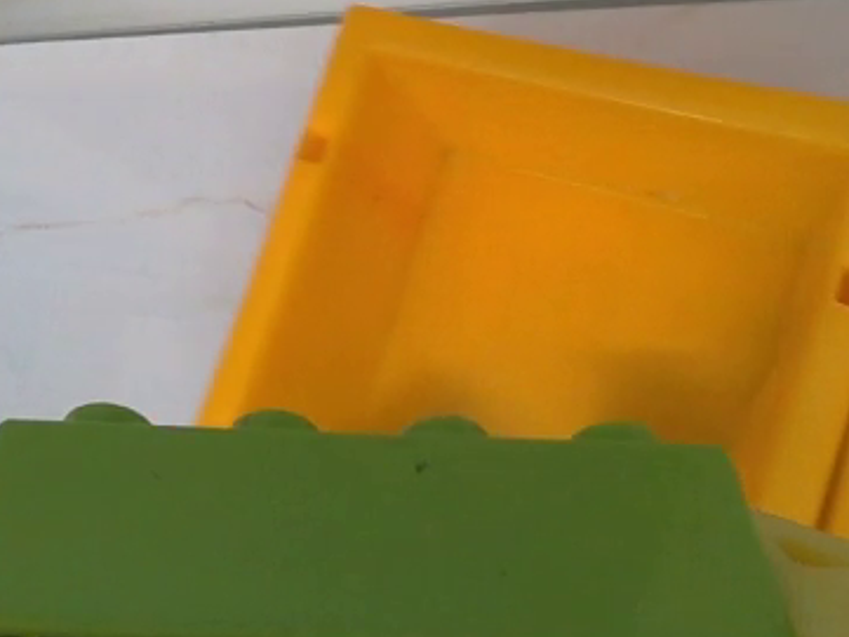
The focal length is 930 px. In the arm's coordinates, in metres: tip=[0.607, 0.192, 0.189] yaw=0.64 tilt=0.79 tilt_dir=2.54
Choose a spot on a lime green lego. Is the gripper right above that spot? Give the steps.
Lime green lego: pixel (370, 574)
Spot straight below the gripper: (354, 548)
Gap right in the picture ~ 0.011 m
Gap up in the picture ~ 0.001 m
Picture right, in the arm's axes = (cos(yaw), sin(yaw)) = (cos(0.64), sin(0.64)) = (0.802, 0.597)
Picture up, in the arm's axes = (-sin(yaw), cos(yaw)) = (-0.597, 0.802)
Move = gap right * picture right + gap up * picture up = 0.011 * (0.802, 0.597) + 0.001 * (-0.597, 0.802) = (0.008, 0.007) m
New position = tip + move = (0.607, 0.192) + (0.008, 0.007) = (0.615, 0.199) m
Length of the move = sqrt(0.008**2 + 0.007**2) = 0.011 m
Lined up (within 0.02 m)? 0.011 < 0.02, so yes
